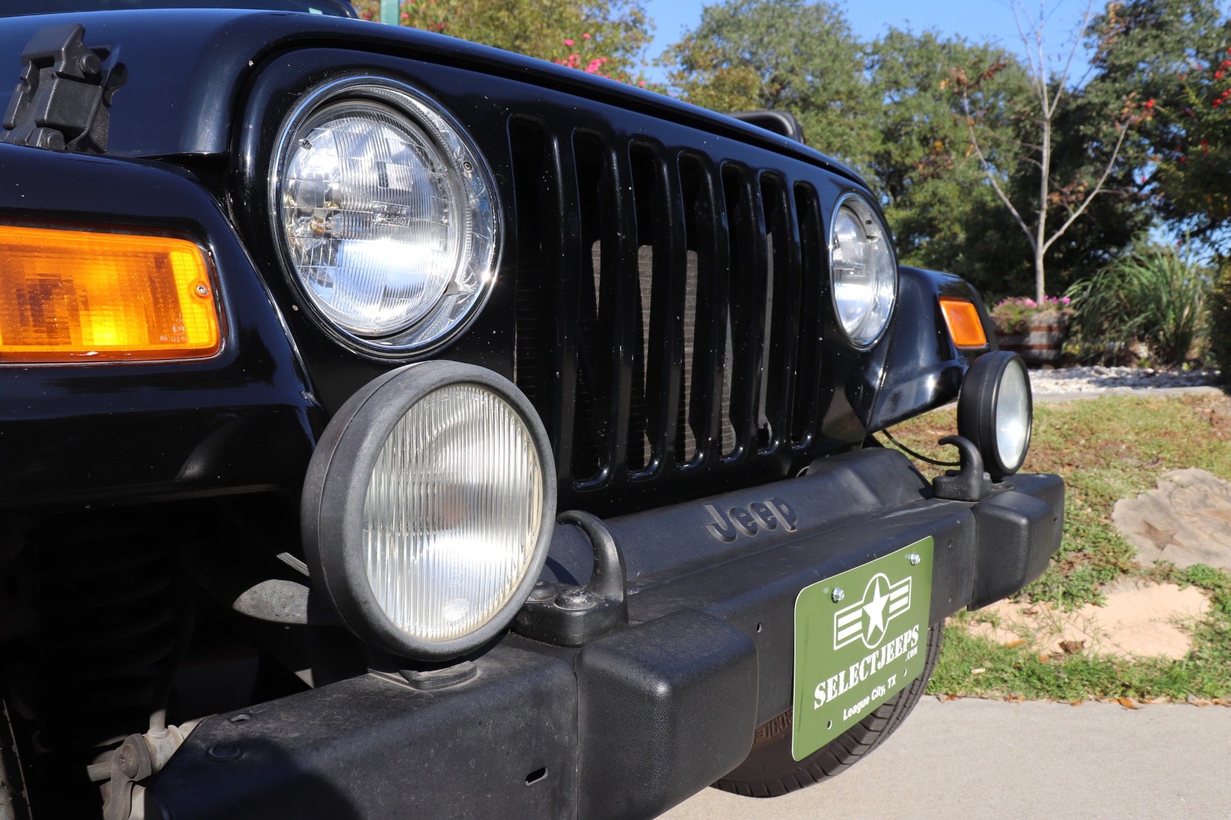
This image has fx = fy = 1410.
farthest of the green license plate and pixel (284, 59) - The green license plate.
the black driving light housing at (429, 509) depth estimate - 0.881 meters.
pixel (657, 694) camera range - 0.903 meters.
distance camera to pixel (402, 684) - 0.886 meters.
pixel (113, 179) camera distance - 0.832 meters.
